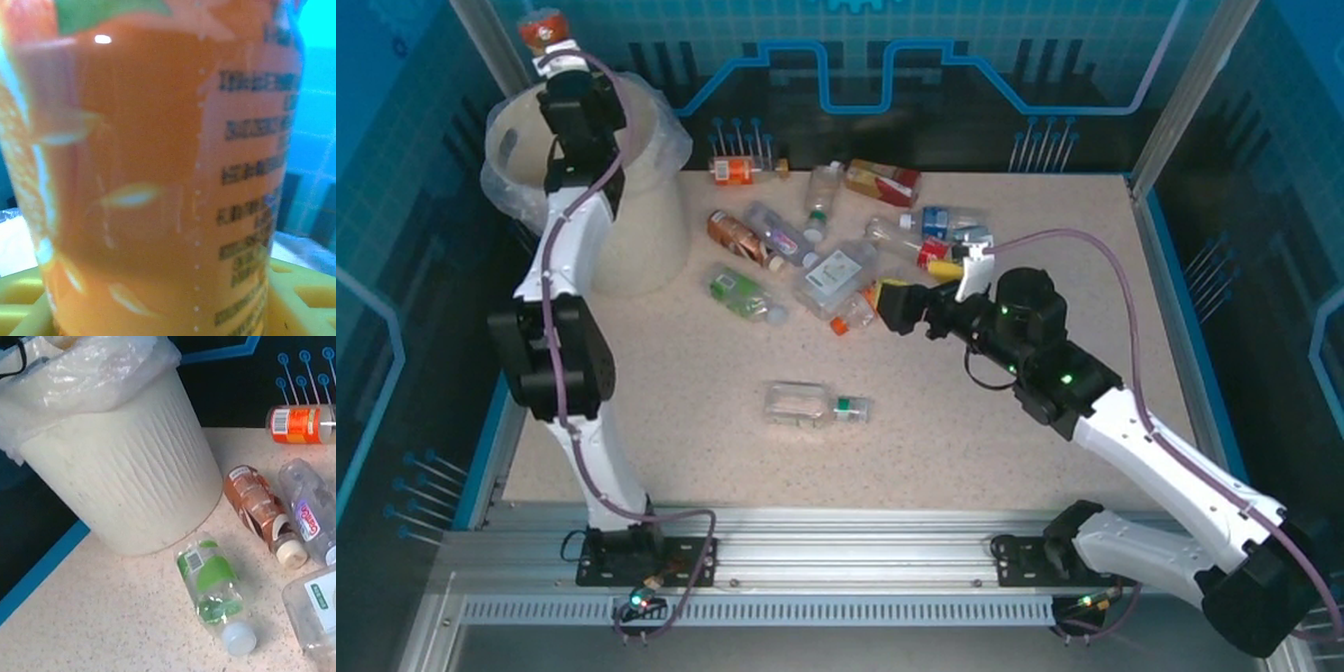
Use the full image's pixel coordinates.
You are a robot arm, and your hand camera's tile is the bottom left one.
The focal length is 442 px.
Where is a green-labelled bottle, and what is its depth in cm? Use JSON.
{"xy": [210, 590], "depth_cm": 46.1}
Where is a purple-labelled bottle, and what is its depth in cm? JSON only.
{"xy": [314, 525], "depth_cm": 47.2}
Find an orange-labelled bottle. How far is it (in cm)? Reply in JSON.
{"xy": [314, 424], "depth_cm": 63.0}
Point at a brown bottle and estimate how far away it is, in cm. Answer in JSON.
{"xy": [257, 506], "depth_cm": 53.7}
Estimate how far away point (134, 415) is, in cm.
51.4
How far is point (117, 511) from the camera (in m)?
0.582
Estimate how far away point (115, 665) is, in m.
0.515
